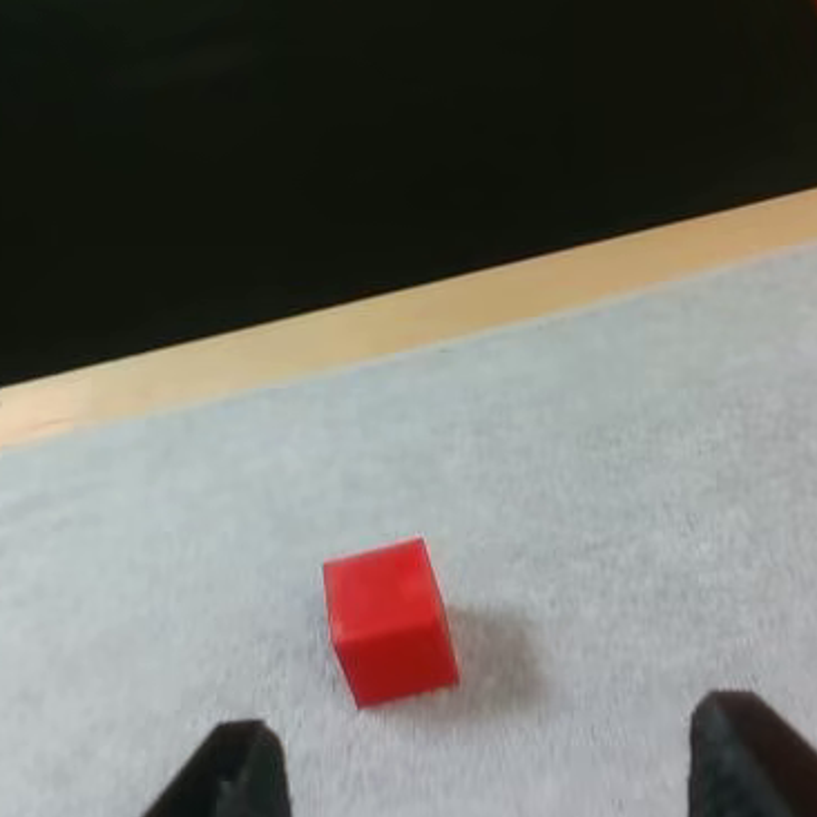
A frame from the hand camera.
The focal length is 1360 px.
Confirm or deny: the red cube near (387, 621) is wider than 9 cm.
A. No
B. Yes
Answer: A. No
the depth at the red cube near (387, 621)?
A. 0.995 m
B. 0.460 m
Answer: B. 0.460 m
